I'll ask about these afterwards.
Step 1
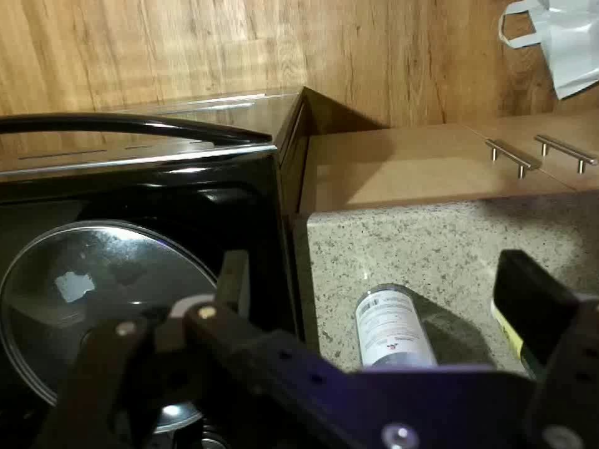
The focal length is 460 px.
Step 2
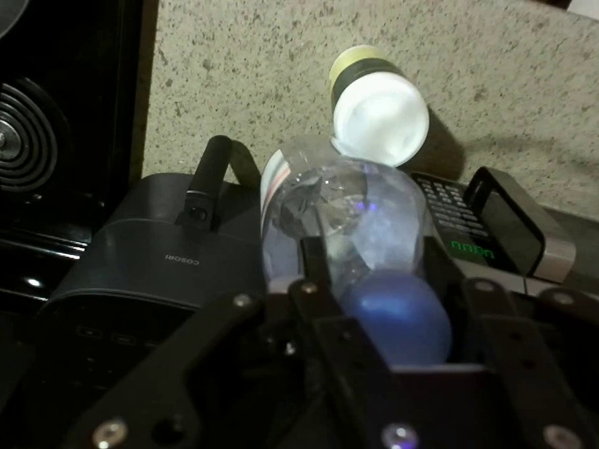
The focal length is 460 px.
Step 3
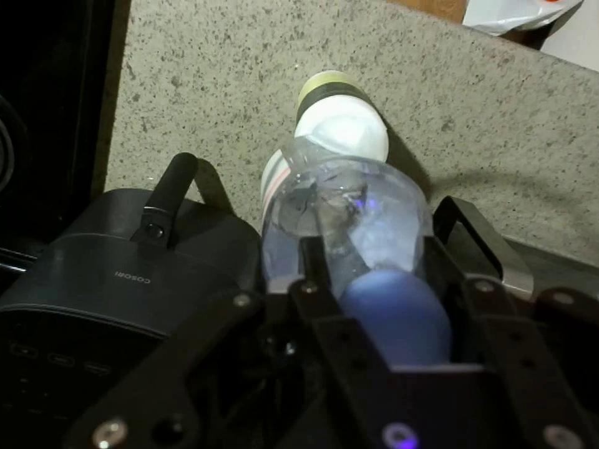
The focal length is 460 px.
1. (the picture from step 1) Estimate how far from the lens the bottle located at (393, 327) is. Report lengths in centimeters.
48.9
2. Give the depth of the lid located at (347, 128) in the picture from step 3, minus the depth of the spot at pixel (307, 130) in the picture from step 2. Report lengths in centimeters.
-23.0
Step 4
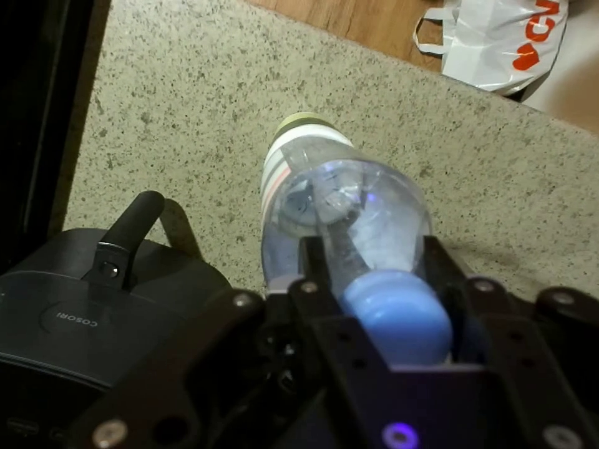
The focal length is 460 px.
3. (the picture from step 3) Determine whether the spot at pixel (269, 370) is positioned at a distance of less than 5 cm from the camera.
no
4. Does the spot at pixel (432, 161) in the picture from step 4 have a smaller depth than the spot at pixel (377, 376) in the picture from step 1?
no
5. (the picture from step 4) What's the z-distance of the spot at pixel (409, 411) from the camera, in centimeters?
7.6
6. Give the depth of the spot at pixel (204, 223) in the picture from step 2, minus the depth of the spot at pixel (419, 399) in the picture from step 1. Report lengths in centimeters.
42.6
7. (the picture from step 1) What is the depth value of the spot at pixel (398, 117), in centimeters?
133.5
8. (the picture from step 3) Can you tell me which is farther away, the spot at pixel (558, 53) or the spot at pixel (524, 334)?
spot at pixel (558, 53)
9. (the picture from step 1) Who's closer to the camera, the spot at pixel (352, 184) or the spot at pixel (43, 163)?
spot at pixel (43, 163)
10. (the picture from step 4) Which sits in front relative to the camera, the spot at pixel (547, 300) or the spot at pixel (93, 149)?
spot at pixel (547, 300)
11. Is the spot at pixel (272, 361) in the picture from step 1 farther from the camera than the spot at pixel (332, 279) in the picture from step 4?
no
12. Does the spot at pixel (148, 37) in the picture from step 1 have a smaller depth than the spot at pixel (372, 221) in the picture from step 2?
no
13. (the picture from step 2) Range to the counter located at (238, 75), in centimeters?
58.9
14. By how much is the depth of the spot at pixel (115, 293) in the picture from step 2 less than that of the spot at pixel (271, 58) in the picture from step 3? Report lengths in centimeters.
16.1
